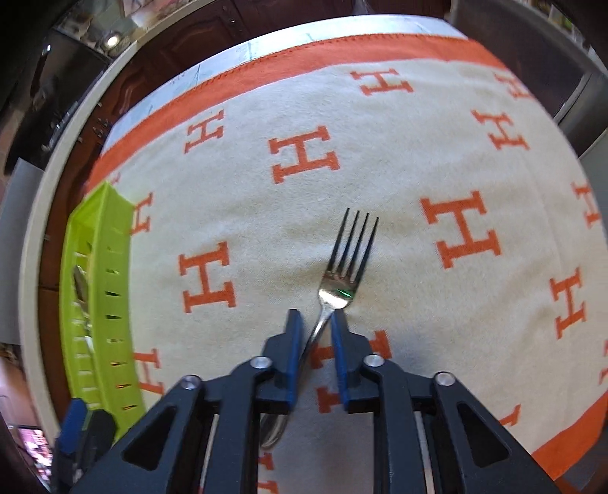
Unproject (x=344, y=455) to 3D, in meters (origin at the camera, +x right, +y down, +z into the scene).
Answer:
(0.019, 0.121, 0.108)

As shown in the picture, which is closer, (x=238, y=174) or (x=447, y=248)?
(x=447, y=248)

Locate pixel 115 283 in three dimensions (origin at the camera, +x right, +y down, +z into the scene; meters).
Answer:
(-0.178, 0.020, 0.152)

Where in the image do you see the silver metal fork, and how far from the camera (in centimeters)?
(338,274), 13.1 centimeters

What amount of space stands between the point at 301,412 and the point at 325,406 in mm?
15

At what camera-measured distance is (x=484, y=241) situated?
117 millimetres

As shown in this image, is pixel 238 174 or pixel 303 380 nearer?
pixel 303 380

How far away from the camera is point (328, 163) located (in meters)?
0.15

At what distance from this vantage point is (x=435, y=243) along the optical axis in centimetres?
12.3

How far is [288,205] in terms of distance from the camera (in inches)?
5.79

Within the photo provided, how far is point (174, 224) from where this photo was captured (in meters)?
0.17

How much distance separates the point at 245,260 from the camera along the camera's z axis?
14.6 centimetres

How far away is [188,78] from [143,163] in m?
0.17

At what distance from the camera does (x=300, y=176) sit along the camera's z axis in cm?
15.0

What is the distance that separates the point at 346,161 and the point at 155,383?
0.761ft

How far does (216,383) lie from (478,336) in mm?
136

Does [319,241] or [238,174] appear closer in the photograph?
[319,241]

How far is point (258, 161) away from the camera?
16.0 cm
